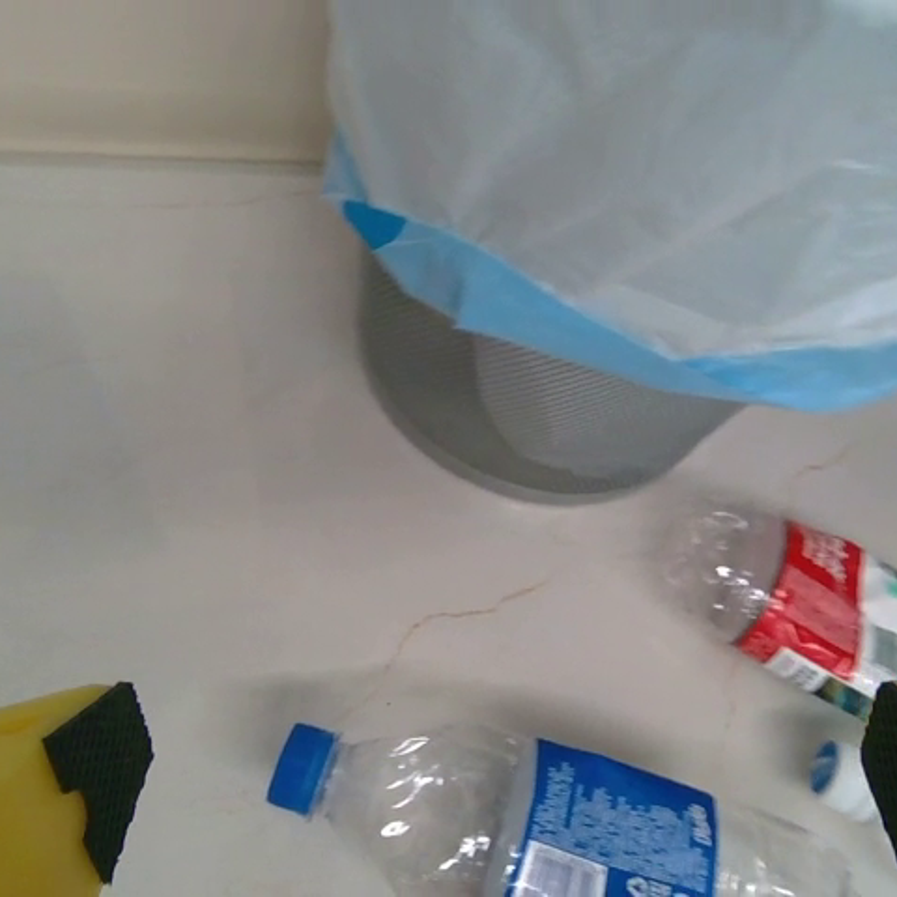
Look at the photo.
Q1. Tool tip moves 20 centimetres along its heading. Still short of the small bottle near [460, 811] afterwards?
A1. No

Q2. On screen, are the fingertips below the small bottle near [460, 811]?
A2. No.

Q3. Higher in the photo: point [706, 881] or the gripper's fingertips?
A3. In the photo, the gripper's fingertips appear higher than point [706, 881].

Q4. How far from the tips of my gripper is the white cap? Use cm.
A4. The fingertips are 29.1 centimetres from the white cap.

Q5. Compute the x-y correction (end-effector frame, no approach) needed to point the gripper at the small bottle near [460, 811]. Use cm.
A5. 1.3 centimetres left and 17.2 centimetres down, roughly.

